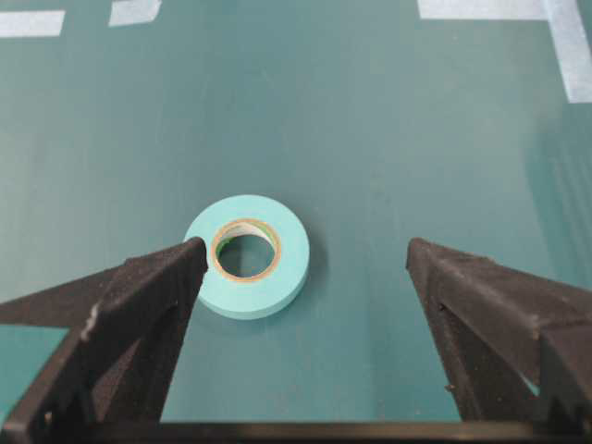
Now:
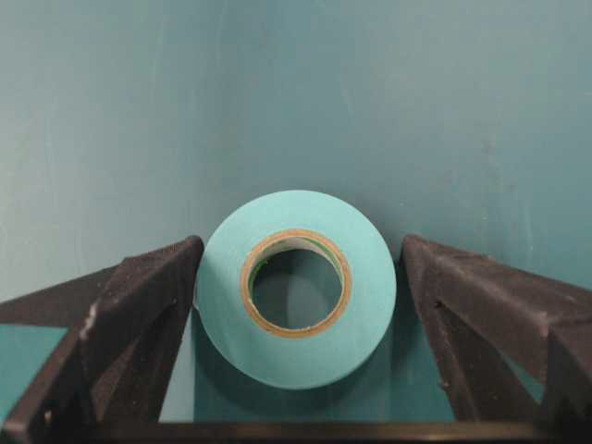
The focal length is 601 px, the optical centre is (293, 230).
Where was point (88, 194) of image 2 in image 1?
[110, 197]
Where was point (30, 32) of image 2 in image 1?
[73, 92]
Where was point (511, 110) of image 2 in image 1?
[390, 151]
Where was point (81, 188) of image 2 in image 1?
[106, 193]
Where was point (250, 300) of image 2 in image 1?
[216, 260]
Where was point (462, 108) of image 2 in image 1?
[359, 149]
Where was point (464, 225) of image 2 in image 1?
[356, 221]
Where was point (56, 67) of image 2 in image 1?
[91, 115]
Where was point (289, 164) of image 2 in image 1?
[245, 181]
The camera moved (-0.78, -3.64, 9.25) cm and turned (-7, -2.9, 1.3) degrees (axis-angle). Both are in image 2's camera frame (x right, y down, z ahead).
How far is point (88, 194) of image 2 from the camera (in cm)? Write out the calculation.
Same point in image 1: (110, 197)
Lens distortion: small
With the camera's turn undone = (110, 197) rotated by (7, 2.9, -1.3) degrees = (139, 127)
Shift in y = 127 - 194 = -67 px
Pixels from centre = 127 - 230 = -103 px
Depth = (focal length * move down - pixels from centre * move ahead) / shift = (601 * (-3.64) - (-103) * 9.25) / (-67) = (-2187.64 - (-952.75)) / (-67) = -1234.89 / (-67) = 18.4 cm
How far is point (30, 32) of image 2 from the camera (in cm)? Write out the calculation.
Same point in image 1: (73, 92)
Lens distortion: small
With the camera's turn undone = (73, 92) rotated by (7, 2.9, -1.3) degrees = (96, 20)
Shift in x = 96 - 30 = 66 px
Pixels from centre = 96 - 293 = -197 px
Depth = (focal length * move right - pixels from centre * move ahead) / shift = (601 * (-0.78) - (-197) * 9.25) / 66 = (-468.78 - (-1822.25)) / 66 = 1353.47 / 66 = 20.5 cm
